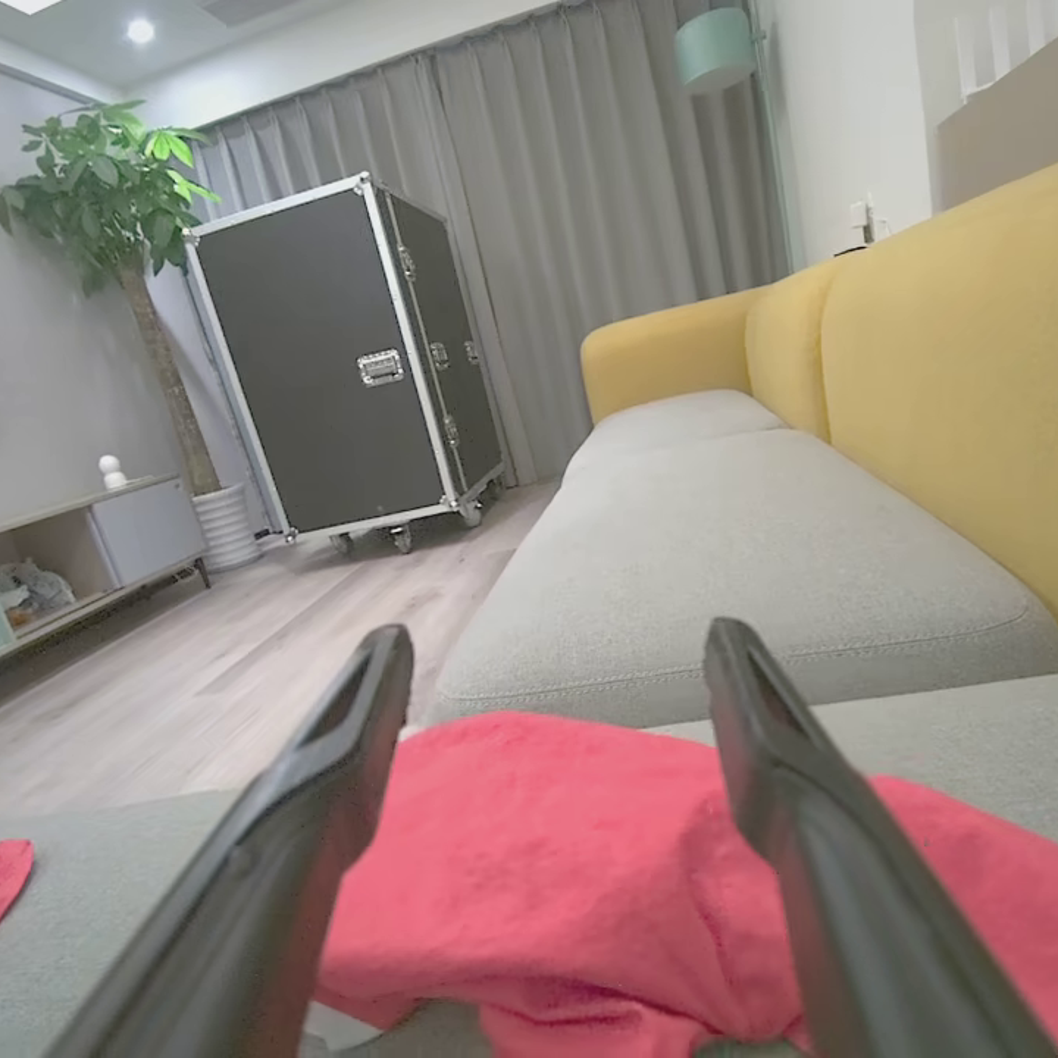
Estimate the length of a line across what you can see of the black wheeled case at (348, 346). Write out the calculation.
Physical size ~ 117.6 cm
Edge pixels: (299, 195), (406, 523)
Size in the image = sqrt((406 - 299)**2 + (523 - 195)**2) = 345 px
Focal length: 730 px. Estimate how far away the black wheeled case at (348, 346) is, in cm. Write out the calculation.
Distance from the camera = focal length * physical size / size in the image = 730 * 117.6 / 345 = 248.8 cm
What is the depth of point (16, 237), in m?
2.75
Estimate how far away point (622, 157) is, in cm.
327.5
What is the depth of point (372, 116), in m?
3.37
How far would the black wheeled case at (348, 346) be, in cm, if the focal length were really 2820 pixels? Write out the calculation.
Distance from the camera = focal length * physical size / size in the image = 2820 * 117.6 / 345 = 961.3 cm
